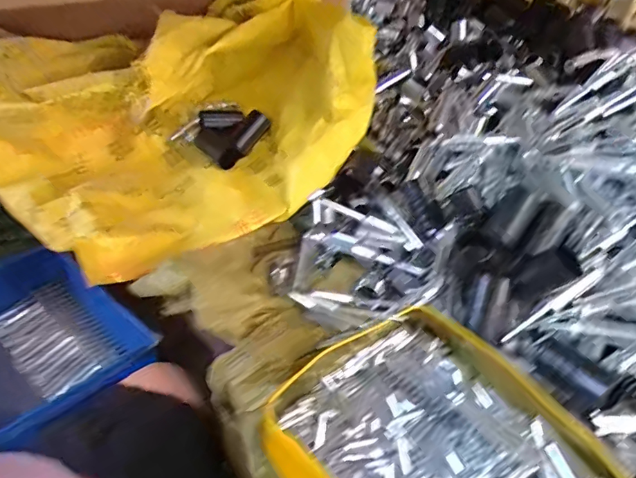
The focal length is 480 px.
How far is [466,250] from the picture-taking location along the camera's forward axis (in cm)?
46.7

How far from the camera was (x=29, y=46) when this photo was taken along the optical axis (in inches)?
22.41

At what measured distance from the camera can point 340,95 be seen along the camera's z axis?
21.22 inches

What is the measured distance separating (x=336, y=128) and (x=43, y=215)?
347mm

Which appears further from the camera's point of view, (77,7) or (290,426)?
(77,7)

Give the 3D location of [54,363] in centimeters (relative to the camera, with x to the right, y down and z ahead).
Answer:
(-46.7, 22.0, 83.2)

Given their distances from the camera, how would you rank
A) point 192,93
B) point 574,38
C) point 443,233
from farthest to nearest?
point 574,38 > point 192,93 > point 443,233

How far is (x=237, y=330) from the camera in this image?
1.471ft

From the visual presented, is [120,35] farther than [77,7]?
Yes

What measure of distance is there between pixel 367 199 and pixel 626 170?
265 millimetres

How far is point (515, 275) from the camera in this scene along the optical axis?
45.0cm

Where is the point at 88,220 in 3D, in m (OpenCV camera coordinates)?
(-0.240, -0.019, 0.489)

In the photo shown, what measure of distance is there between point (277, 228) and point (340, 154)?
0.116 m

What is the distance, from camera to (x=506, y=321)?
0.447 metres

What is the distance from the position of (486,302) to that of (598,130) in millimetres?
278

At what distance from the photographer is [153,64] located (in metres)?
0.529

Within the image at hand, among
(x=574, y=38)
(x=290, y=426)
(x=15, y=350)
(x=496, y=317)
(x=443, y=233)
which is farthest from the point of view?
(x=15, y=350)

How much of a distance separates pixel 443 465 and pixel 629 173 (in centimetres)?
33.5

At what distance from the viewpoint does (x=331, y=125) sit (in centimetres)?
55.6

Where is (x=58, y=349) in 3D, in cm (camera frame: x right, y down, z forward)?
(-46.1, 19.6, 83.3)

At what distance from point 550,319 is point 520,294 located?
0.035m

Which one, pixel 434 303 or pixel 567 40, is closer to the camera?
pixel 434 303

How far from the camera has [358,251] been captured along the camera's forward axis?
1.723ft
